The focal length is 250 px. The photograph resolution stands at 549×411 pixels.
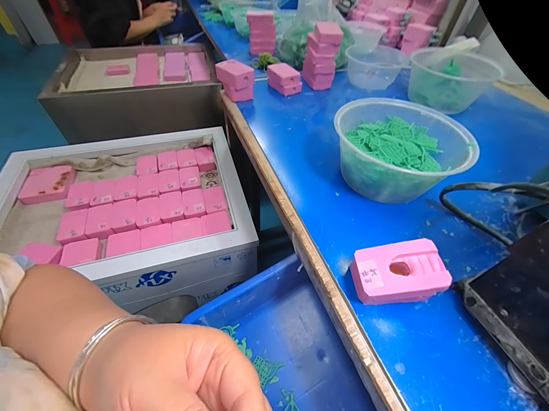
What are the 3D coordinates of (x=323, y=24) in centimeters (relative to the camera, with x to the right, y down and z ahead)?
(9.6, -35.4, 48.2)

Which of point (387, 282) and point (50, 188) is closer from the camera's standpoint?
point (387, 282)

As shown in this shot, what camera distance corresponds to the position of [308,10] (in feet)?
1.857

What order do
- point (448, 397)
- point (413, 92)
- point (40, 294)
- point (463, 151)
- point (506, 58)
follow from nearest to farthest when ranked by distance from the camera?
1. point (448, 397)
2. point (40, 294)
3. point (463, 151)
4. point (413, 92)
5. point (506, 58)

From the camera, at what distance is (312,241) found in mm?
282

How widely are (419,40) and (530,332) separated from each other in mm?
788

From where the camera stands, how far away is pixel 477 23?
623 mm

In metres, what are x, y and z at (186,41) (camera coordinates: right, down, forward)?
(-0.367, -0.689, 1.030)

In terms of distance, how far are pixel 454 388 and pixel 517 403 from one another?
48 millimetres

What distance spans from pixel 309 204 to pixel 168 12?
119.4 cm

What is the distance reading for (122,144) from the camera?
2.101 ft

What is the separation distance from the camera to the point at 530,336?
19.8cm

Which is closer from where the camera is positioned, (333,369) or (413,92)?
(333,369)

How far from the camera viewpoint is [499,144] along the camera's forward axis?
43.3 cm

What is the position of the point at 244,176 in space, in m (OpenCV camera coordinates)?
(-0.101, -0.097, 0.834)

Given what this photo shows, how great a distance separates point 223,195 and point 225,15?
702 mm

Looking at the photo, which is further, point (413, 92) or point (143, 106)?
point (143, 106)

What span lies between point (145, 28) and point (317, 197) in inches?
46.26

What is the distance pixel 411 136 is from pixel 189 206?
430 millimetres

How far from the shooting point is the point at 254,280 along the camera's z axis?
331 mm

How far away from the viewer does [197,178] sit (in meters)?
0.590

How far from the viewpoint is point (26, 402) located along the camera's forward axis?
13.9cm

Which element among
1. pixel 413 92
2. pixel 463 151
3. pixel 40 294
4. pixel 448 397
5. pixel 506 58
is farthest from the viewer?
pixel 506 58
